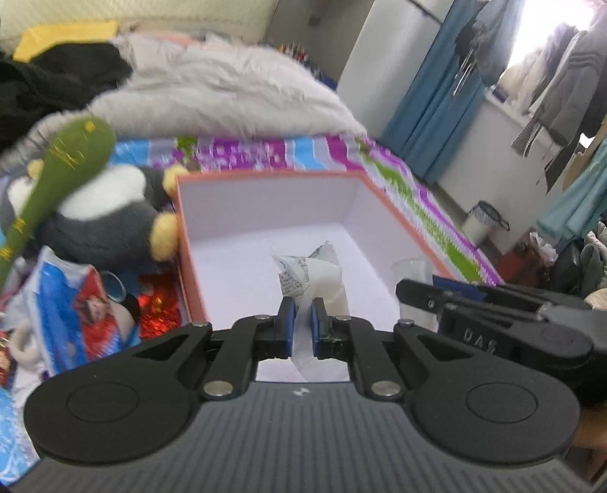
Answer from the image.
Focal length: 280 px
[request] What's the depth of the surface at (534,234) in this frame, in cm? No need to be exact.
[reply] roughly 124 cm
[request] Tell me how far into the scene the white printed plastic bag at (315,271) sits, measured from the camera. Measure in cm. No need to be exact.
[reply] roughly 15 cm
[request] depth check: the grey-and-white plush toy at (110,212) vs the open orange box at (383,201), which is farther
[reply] the open orange box
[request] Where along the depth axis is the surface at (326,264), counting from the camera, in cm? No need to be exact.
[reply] roughly 15 cm
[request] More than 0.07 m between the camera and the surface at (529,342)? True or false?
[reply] true
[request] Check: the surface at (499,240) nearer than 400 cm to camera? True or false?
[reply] true
